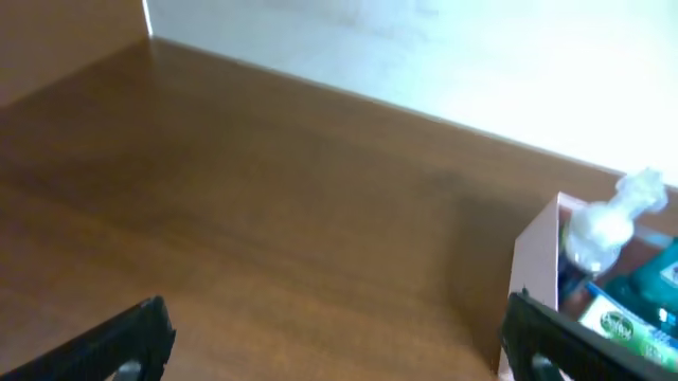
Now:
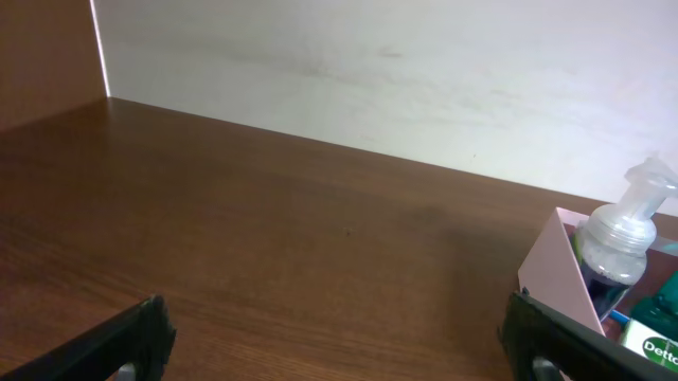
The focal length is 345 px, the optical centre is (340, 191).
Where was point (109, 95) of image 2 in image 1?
[151, 33]
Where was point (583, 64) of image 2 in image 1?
[630, 35]
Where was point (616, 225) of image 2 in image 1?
[598, 225]
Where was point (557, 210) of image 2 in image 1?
[558, 194]
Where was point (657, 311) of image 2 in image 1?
[626, 289]
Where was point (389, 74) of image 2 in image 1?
[425, 32]
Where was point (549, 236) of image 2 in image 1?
[544, 220]
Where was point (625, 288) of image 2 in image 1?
[594, 273]
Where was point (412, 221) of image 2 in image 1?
[429, 185]
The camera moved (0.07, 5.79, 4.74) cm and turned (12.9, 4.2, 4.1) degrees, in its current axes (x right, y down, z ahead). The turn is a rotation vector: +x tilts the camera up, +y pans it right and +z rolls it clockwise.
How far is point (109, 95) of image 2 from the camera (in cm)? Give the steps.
Match in image 1: (151, 33)
Lens distortion: small
Corrected for the turn = (151, 33) rotated by (-12.9, -4.2, -4.1) degrees = (123, 129)
Disparity in y = 129 - 95 = 34 px
Pixels from centre = 129 - 191 = -62 px
Depth = (focal length * move down - pixels from centre * move ahead) / disparity = (345 * 5.79 - (-62) * 4.74) / 34 = (1997.55 - (-293.88)) / 34 = 2291.43 / 34 = 67.4 cm
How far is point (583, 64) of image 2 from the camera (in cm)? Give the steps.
Match in image 1: (630, 35)
Lens distortion: small
Corrected for the turn = (630, 35) rotated by (-12.9, -4.2, -4.1) degrees = (563, 110)
Disparity in y = 110 - 64 = 46 px
Pixels from centre = 110 - 191 = -81 px
Depth = (focal length * move down - pixels from centre * move ahead) / disparity = (345 * 5.79 - (-81) * 4.74) / 46 = (1997.55 - (-383.94)) / 46 = 2381.49 / 46 = 51.8 cm
